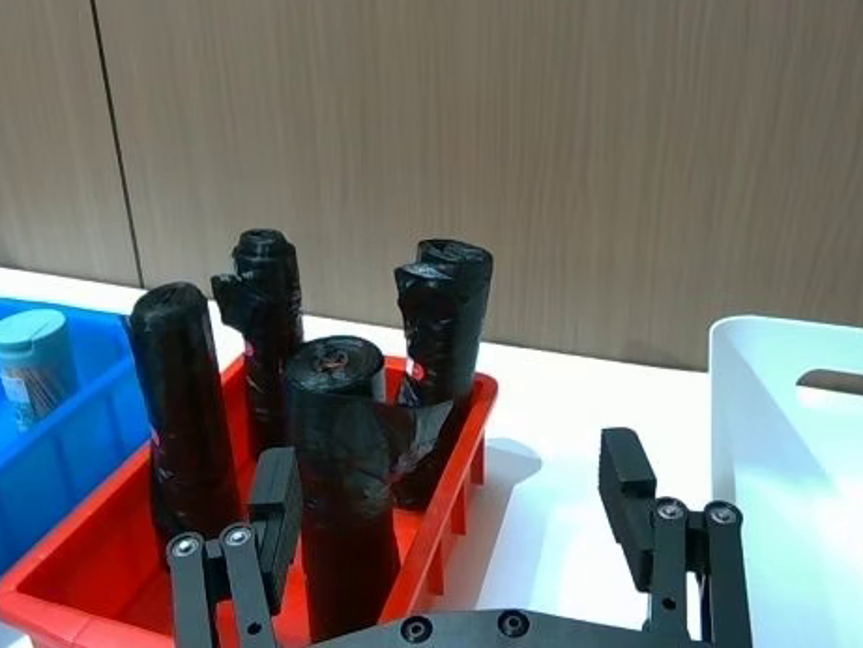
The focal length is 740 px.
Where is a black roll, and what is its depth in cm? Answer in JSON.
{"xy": [193, 486], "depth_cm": 38.7}
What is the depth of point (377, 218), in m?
0.65
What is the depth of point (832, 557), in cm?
42.3
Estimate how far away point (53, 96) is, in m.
0.71
